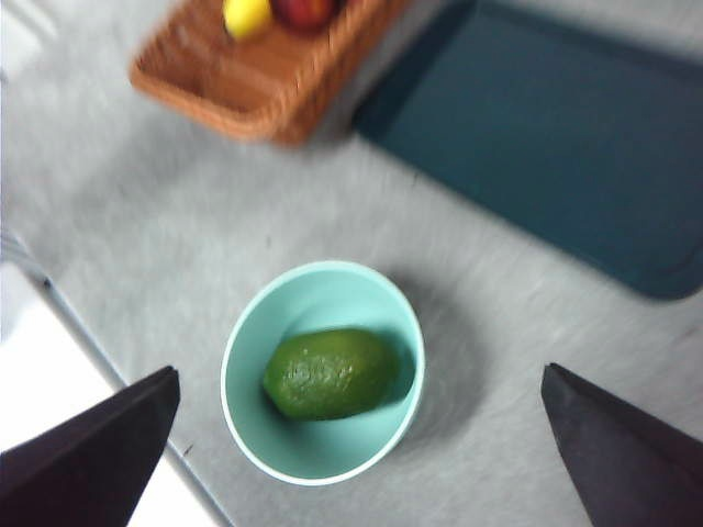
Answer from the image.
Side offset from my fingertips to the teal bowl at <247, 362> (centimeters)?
Probably 6.7 cm to the left.
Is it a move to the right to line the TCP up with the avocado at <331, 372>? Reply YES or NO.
NO
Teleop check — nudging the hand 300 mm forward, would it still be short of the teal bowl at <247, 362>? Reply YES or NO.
NO
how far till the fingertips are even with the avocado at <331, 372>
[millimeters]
It's 124 mm.
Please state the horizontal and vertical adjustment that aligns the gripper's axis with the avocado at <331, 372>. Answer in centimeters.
Move the gripper 1.6 cm to the left and 8.1 cm down.
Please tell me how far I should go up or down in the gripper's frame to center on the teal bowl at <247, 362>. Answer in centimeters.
You'd move 9.0 cm down.
